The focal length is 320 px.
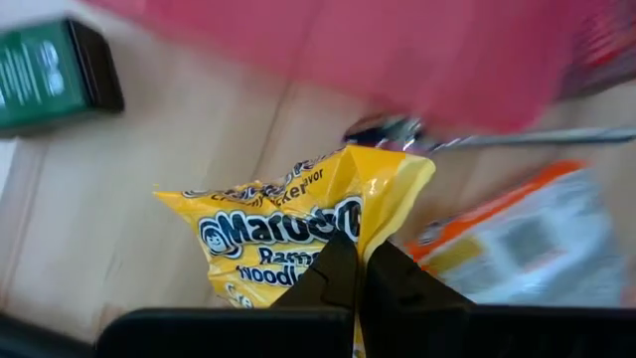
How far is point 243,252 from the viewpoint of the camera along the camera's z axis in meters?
0.122

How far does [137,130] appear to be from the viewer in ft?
0.732

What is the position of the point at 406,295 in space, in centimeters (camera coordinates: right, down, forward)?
(1.7, 2.2, 6.2)

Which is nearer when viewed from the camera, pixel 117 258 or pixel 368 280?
pixel 368 280

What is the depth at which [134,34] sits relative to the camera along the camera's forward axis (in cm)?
21.7

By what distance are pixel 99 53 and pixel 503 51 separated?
267mm

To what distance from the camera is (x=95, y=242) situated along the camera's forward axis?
231 millimetres

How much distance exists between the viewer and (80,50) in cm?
19.3

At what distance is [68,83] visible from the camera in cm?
19.1

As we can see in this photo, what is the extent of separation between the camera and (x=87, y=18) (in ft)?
0.710

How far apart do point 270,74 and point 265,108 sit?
0.93 inches

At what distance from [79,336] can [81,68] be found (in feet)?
0.637

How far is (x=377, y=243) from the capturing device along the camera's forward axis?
0.276ft

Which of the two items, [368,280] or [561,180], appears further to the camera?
[561,180]

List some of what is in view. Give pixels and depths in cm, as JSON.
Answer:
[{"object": "crinkled yellow ramen packet", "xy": [288, 234], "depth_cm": 11.2}, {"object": "metal spoon", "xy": [477, 138], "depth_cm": 22.1}, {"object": "orange-and-white pouch", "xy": [522, 234], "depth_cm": 18.9}, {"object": "dark green box", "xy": [55, 65], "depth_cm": 19.0}]

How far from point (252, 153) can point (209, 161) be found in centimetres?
3.1

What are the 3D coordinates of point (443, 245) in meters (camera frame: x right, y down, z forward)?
(0.074, 0.038, 0.194)
